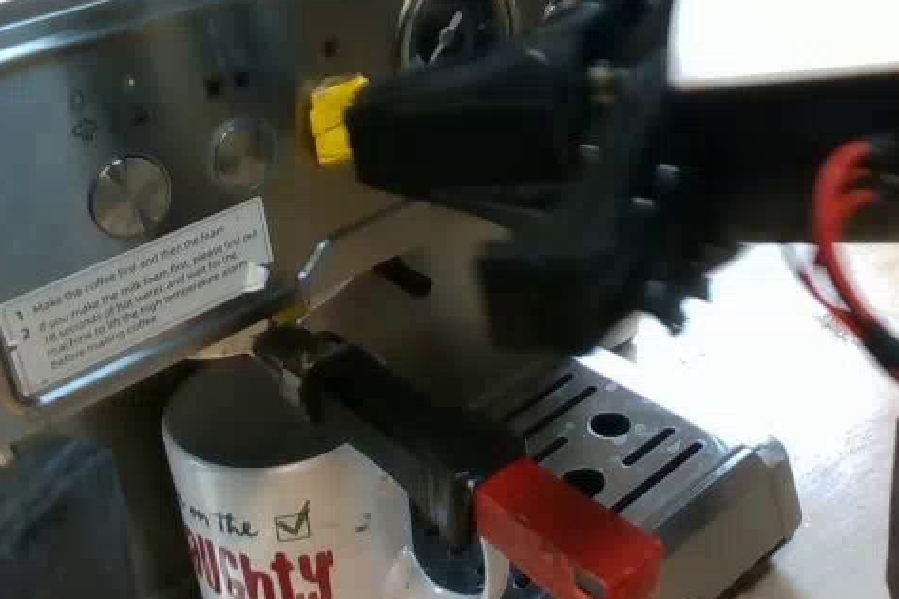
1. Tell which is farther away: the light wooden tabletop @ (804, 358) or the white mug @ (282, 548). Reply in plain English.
Of the pair the light wooden tabletop @ (804, 358) and the white mug @ (282, 548), the one farther out is the light wooden tabletop.
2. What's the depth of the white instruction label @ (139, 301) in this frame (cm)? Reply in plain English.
The white instruction label @ (139, 301) appears at a camera distance of 27.9 cm.
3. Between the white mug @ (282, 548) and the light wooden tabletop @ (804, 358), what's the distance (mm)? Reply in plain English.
Taking depth into account, the white mug @ (282, 548) and the light wooden tabletop @ (804, 358) are 376 mm apart.
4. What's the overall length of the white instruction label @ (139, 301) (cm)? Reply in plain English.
The actual length of the white instruction label @ (139, 301) is close to 6.9 cm.
